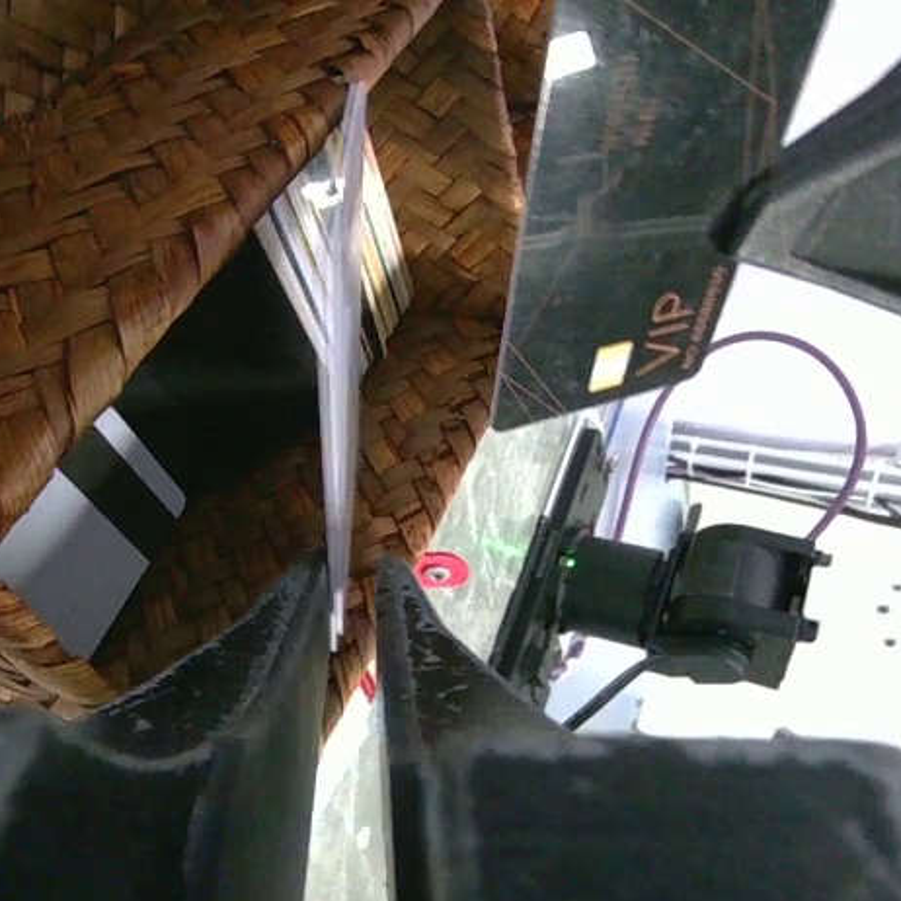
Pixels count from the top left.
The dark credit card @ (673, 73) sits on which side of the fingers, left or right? right
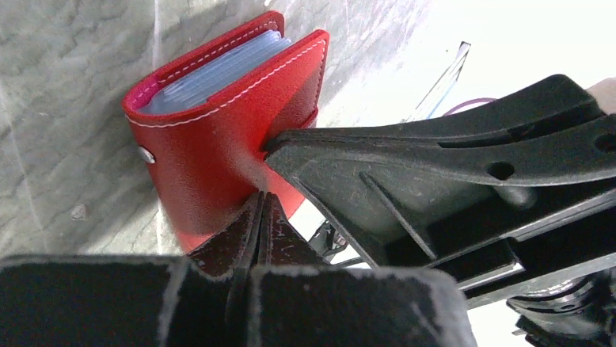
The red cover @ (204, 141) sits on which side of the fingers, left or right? left
